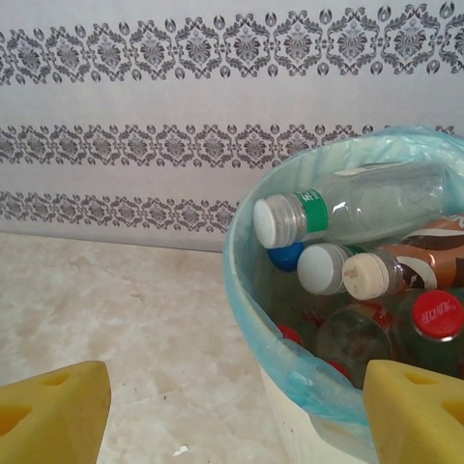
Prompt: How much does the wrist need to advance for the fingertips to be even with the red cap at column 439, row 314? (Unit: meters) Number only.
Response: 0.135

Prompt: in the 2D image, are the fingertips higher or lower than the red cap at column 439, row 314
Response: lower

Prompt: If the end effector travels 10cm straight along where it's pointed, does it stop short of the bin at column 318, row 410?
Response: no

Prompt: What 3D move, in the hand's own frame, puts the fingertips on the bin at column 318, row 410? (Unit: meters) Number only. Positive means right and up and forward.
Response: +0.042, -0.089, +0.064

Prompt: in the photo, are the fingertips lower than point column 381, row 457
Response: no

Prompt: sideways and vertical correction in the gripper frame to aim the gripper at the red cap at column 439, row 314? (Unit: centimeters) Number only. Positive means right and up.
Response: +13.7, -8.5

